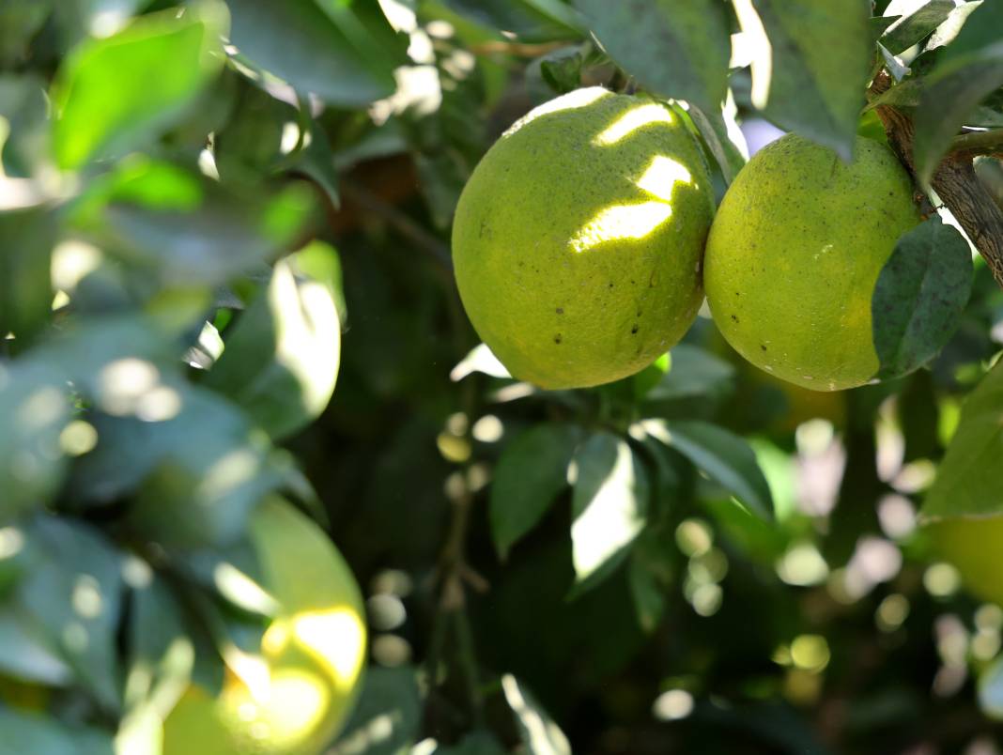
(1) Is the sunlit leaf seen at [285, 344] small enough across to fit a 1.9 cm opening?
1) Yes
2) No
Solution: 2
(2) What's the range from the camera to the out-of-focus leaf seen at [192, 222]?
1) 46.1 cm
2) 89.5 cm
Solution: 1
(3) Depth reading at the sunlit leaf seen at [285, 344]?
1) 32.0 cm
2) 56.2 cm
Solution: 2
